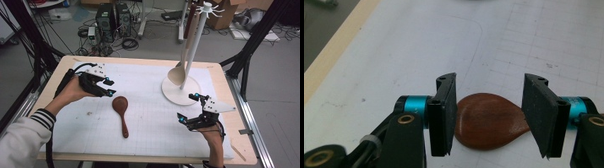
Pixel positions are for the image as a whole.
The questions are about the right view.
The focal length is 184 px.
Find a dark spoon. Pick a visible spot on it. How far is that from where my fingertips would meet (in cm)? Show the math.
Where the fingertips would meet: at (488, 91), depth ~ 11.4 cm
Dark spoon: at (488, 120), depth ~ 22.8 cm
Ahead = object depth - fingertip depth = 22.8 - 11.4 = 11.4 cm
Right of the fingertips ~ 1.1 cm
Down from the fingertips ~ 4.4 cm
Distance = sqrt(ahead**2 + right**2 + down**2) = sqrt(11.4**2 + 1.1**2 + 4.4**2) = 12.3 cm
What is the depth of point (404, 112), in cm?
7.4
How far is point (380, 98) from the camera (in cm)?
27.8
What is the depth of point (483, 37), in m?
0.30
